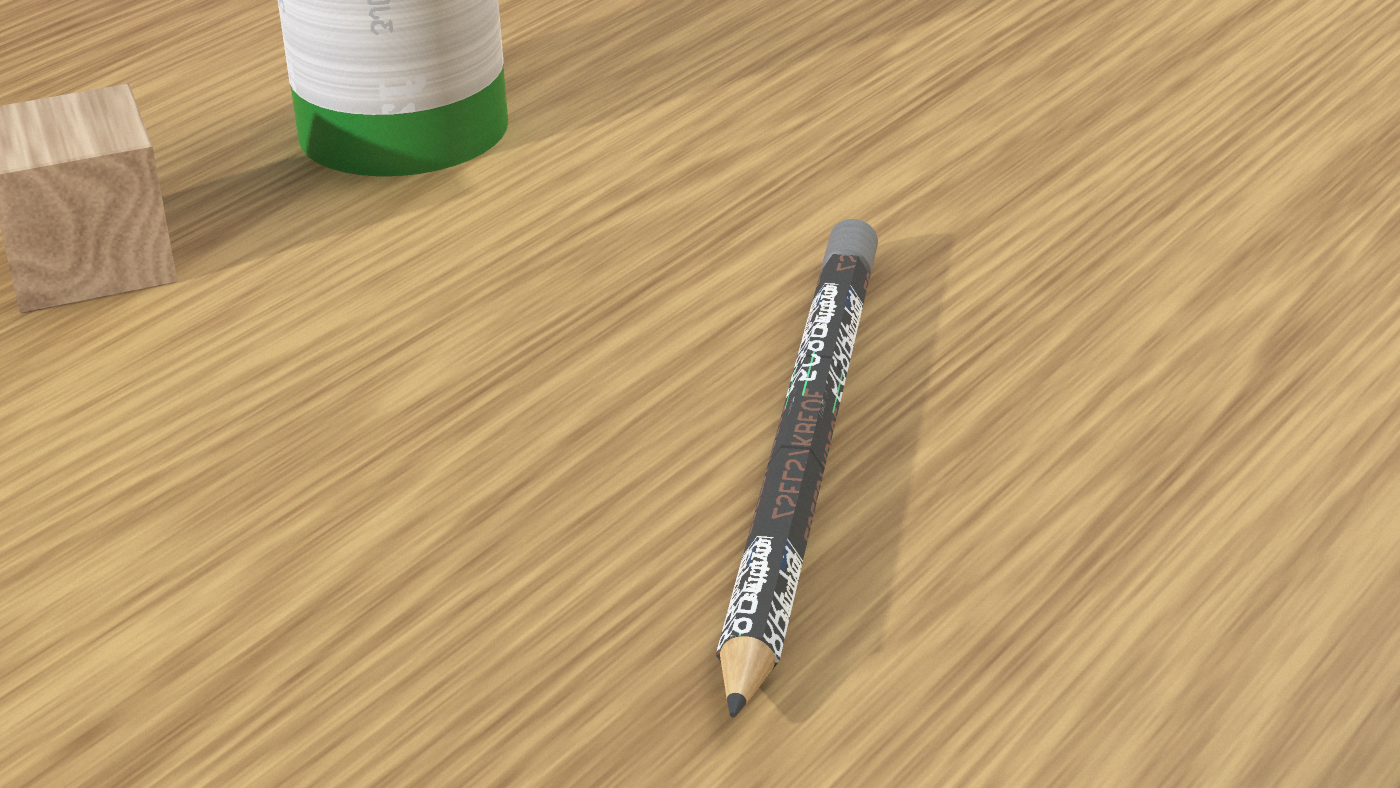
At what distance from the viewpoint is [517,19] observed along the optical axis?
0.556 metres

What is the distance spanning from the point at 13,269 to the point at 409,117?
0.301 feet

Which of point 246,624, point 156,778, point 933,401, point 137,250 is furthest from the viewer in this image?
point 137,250

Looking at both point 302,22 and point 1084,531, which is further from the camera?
point 302,22

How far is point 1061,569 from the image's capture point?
14.16 inches

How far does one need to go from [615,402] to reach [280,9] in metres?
0.137

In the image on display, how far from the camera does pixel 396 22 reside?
0.466m

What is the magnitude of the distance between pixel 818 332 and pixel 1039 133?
0.368 feet

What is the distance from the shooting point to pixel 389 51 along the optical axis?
0.469m

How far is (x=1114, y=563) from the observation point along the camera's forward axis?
1.183ft

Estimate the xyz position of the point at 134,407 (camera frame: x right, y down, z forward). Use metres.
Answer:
(-0.105, 0.003, 0.410)

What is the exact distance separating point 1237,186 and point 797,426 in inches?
5.54

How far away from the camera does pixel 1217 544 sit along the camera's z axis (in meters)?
0.364

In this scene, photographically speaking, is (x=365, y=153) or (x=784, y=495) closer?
(x=784, y=495)

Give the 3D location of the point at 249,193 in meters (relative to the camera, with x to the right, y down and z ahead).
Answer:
(-0.098, -0.044, 0.481)

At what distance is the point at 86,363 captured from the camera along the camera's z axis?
1.389 feet

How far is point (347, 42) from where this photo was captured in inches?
18.46

